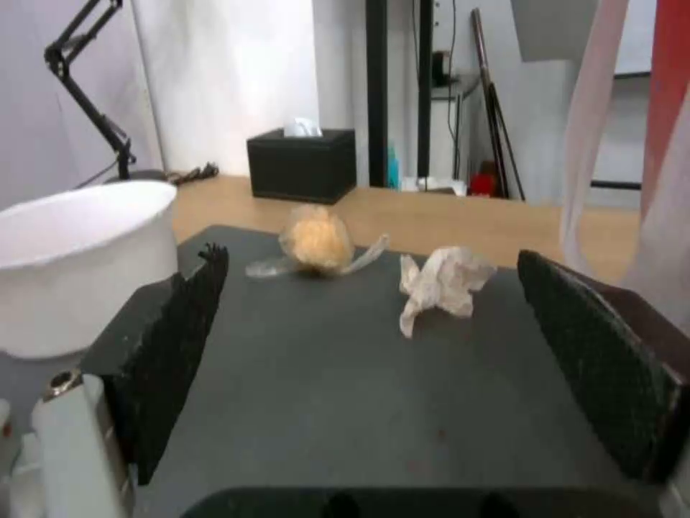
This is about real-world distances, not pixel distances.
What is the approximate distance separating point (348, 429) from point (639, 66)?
2.75 metres

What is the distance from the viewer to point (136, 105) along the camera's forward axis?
0.98 m

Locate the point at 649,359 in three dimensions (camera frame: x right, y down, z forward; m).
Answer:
(0.064, 0.016, 0.073)

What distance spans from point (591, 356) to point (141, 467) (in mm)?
109

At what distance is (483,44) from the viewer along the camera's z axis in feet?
7.95

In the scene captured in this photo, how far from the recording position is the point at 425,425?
0.28 meters

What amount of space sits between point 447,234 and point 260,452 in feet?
1.28

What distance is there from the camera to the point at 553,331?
104 mm

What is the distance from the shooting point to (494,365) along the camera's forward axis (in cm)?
32.2

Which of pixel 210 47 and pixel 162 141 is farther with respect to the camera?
pixel 162 141

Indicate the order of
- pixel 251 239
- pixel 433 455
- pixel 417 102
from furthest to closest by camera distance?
1. pixel 417 102
2. pixel 251 239
3. pixel 433 455

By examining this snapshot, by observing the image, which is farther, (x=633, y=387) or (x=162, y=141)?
(x=162, y=141)

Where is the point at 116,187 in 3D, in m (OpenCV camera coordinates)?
(-0.339, -0.077, 0.516)

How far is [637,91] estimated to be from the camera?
7.527 ft

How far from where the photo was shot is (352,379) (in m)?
0.32

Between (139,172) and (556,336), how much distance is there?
1.01 meters

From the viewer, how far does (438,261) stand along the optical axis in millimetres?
384

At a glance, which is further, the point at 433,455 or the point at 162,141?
the point at 162,141

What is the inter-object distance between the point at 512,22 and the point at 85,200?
8.983ft

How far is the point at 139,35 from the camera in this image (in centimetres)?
95.1

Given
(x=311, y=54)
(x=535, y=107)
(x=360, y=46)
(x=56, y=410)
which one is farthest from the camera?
(x=535, y=107)

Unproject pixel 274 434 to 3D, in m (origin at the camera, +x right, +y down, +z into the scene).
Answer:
(-0.057, 0.106, 0.281)

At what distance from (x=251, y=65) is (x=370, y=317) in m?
0.64
